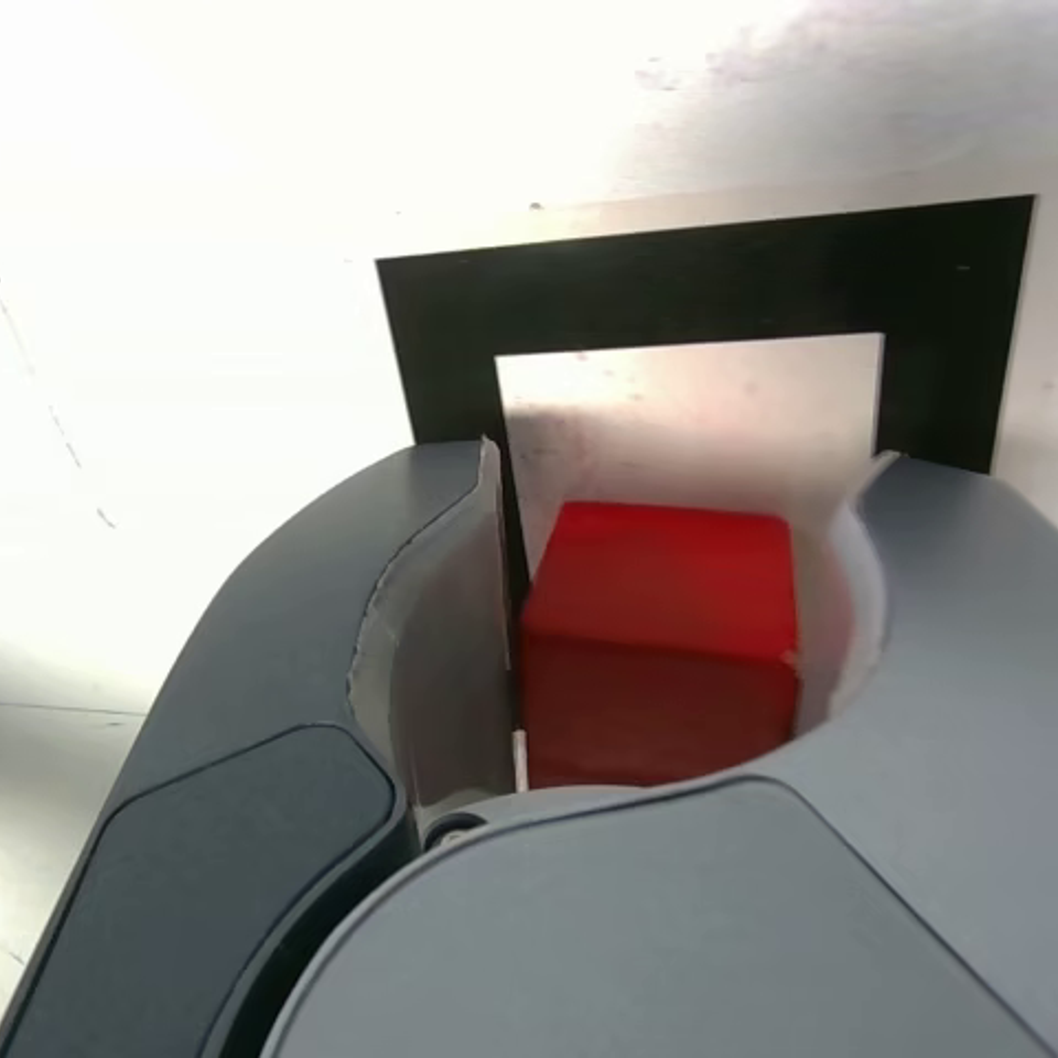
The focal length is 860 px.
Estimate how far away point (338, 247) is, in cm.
14.4
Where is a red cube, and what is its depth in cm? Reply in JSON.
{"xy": [657, 677], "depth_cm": 12.3}
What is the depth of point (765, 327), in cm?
13.4
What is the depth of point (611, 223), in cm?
13.1
